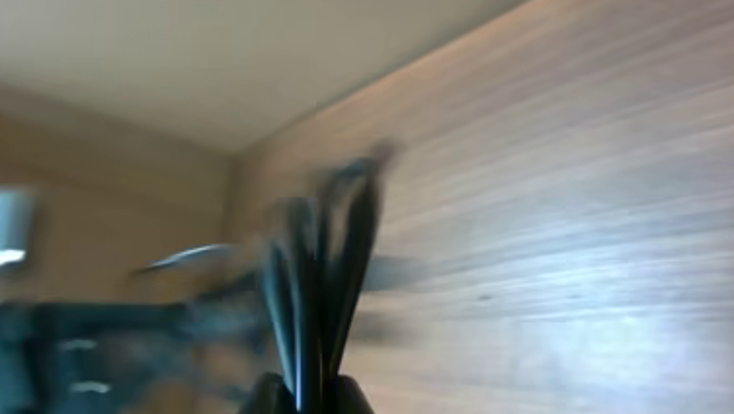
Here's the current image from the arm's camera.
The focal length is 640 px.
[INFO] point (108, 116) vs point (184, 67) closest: Point (184, 67)
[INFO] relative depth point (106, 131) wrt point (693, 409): 57.4 centimeters
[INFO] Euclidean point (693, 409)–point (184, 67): 64.0 centimeters
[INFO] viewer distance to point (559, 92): 52.2 centimeters
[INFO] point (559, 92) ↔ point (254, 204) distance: 56.3 centimeters
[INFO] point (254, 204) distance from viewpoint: 97.0 centimeters
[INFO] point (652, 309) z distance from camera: 42.1 centimeters
